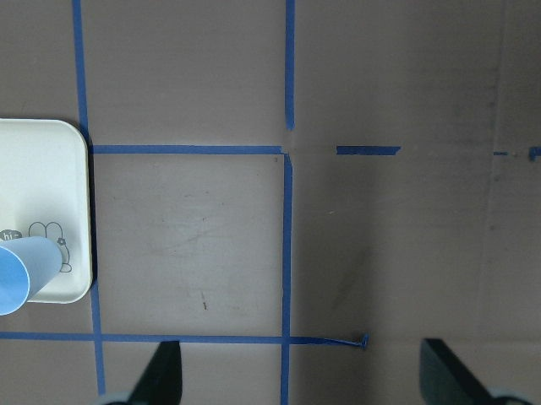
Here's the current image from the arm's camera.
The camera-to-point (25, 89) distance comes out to 452 millimeters.
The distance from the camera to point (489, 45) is 436 millimeters.
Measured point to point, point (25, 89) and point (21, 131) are 48 millimeters apart.
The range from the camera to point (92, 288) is 488 millimeters.
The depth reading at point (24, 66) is 448 millimeters.
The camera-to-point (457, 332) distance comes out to 490 millimeters.
